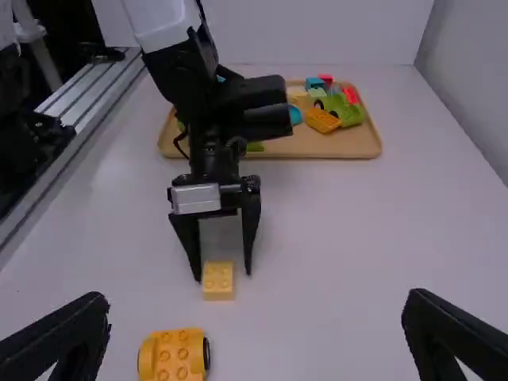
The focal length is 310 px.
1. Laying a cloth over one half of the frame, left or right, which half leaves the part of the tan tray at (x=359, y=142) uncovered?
left
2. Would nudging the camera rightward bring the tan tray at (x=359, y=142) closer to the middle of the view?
yes
